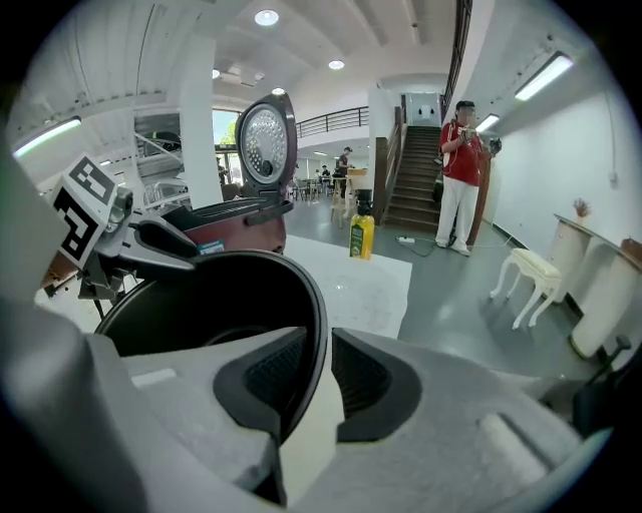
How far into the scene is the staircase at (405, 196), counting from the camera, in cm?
236 centimeters
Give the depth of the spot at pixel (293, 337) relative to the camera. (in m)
0.09 meters
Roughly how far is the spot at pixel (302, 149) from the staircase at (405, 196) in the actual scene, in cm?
529 centimeters
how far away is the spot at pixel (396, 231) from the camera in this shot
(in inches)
79 inches
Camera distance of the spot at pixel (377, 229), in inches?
84 inches
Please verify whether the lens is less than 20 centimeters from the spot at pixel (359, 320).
no
